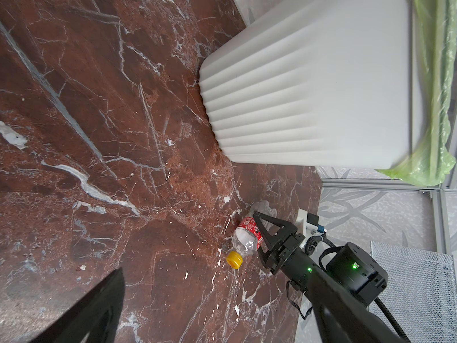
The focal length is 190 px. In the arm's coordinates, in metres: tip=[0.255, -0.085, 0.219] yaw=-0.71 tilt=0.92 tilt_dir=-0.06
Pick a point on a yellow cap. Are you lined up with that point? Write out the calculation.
Yellow cap: at (235, 260)
Spot straight below the gripper: (91, 219)
Offset right in the picture ~ 0.228 m
Offset up in the picture ~ -0.098 m
Picture right, in the arm's axes = (cos(yaw), sin(yaw)) = (cos(-0.71), sin(-0.71)) = (0.758, -0.652)
Picture up, in the arm's axes = (-sin(yaw), cos(yaw)) = (0.652, 0.758)
Move = offset right * picture right + offset up * picture up = 0.228 * (0.758, -0.652) + (-0.098) * (0.652, 0.758) = (0.109, -0.223) m
Goal = tip + move = (0.255, -0.085) + (0.109, -0.223) = (0.364, -0.308) m
Length of the move = sqrt(0.109**2 + (-0.223)**2) = 0.248 m
Lined up (within 0.02 m)? 0.248 >= 0.02, so no
